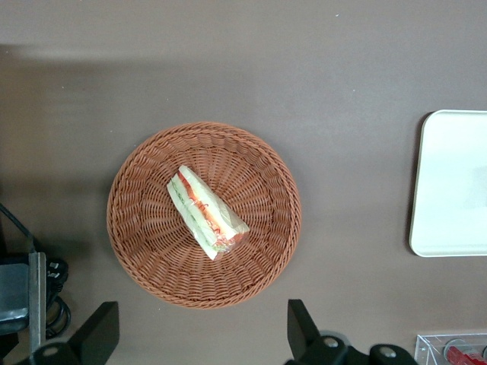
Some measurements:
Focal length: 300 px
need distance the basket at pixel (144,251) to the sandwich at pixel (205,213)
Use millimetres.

153

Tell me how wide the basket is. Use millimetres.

291

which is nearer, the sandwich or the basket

sandwich

